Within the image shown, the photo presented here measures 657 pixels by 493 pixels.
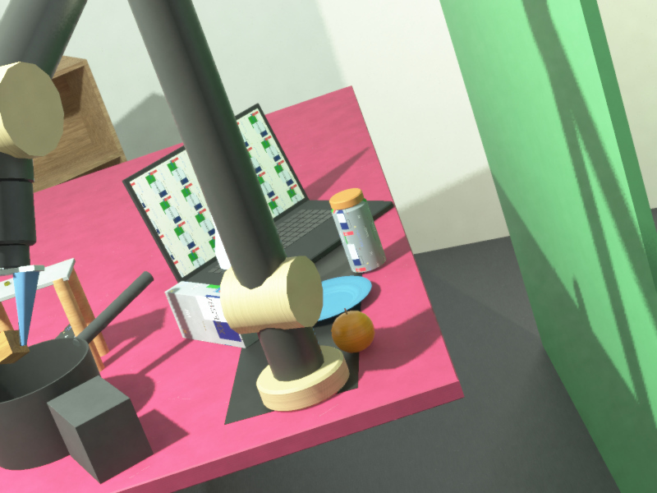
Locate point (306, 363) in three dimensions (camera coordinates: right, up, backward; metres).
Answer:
(-0.031, -0.164, -1.868)

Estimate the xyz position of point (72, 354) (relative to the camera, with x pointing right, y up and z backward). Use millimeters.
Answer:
(-404, -170, -2104)

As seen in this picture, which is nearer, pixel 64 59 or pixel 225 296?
pixel 225 296

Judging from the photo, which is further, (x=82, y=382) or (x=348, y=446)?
(x=348, y=446)

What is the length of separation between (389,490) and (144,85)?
201.3cm

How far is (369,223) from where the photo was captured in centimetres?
222.6

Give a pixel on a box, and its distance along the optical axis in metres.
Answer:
[100,429], 1.840 metres

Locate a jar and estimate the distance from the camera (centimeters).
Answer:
[357, 231], 221.7 centimeters

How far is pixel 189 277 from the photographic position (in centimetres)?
248.0

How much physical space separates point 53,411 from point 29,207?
23.23 inches

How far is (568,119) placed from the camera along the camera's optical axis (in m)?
2.007

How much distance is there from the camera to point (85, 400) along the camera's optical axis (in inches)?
74.56

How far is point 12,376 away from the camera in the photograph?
6.928ft

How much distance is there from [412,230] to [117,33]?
1.251 metres

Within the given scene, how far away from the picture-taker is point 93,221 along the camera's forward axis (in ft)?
10.161

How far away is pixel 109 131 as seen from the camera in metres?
3.834

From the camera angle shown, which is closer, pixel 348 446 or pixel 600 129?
pixel 600 129

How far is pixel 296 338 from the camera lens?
1.855 metres

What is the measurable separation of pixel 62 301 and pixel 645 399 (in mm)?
968
